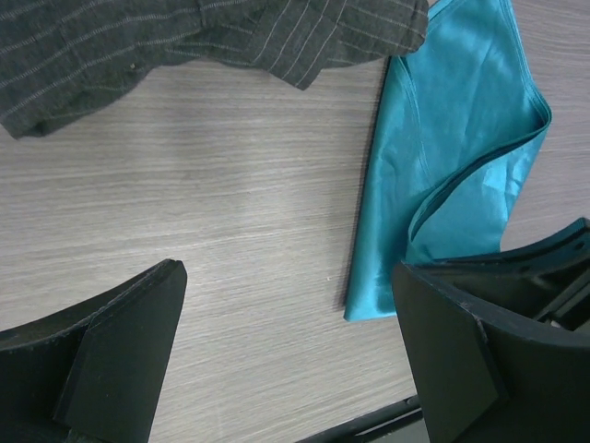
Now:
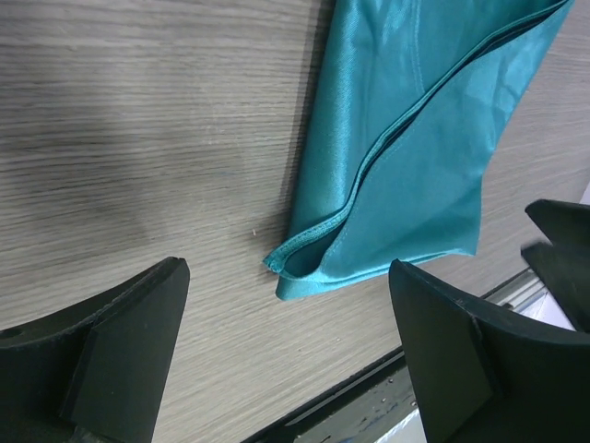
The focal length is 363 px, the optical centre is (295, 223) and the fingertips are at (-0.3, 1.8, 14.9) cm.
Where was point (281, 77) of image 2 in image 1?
[342, 193]
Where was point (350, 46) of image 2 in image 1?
[379, 176]
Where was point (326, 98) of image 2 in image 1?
[367, 202]
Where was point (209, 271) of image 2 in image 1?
[302, 300]
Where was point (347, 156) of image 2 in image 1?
[381, 232]
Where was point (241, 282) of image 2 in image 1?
[321, 309]
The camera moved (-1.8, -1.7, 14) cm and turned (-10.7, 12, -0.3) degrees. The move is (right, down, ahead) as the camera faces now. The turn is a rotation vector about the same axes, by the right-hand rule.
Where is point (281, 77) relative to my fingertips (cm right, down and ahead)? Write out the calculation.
Match in image 1: (342, 193)
Lens distortion: small
Corrected for the turn = (342, 193) rotated by (10.7, -12, 0.3) degrees = (266, 123)
Disparity in y = 123 − 77 = 46 px
Pixels from centre = 123 − 223 = -100 px
Depth = (focal length × move down − pixels from centre × move ahead) / disparity = (363 × (-1.7) − (-100) × 14) / 46 = (-617.1 − (-1400)) / 46 = 782.9 / 46 = 17.0 cm
Right of the camera = (x − centre x) × depth / focal length = (281 − 295) × 17.0 / 363 = -0.7 cm
Down from the camera = (y − centre y) × depth / focal length = (77 − 223) × 17.0 / 363 = -6.8 cm
From the fingertips = (right, down, depth) − fingertips = (-0.7, -6.8, 17.0) − (-0.3, 1.8, 14.9) = (-0.4, -8.6, 2.1) cm
Between the fingers? no
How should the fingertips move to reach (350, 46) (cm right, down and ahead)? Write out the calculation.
Match in image 1: (379, 176)
Lens distortion: small
Corrected for the turn = (379, 176) rotated by (10.7, -12, 0.3) degrees = (304, 107)
Disparity in y = 107 − 46 = 61 px
Pixels from centre = 107 − 223 = -116 px
Depth = (focal length × move down − pixels from centre × move ahead) / disparity = (363 × (-1.7) − (-116) × 14) / 61 = (-617.1 − (-1624)) / 61 = 1006.9 / 61 = 16.5 cm
Right of the camera = (x − centre x) × depth / focal length = (350 − 295) × 16.5 / 363 = 2.5 cm
Down from the camera = (y − centre y) × depth / focal length = (46 − 223) × 16.5 / 363 = -8.0 cm
From the fingertips = (right, down, depth) − fingertips = (2.5, -8.0, 16.5) − (-0.3, 1.8, 14.9) = (2.8, -9.8, 1.6) cm
Between the fingers? no
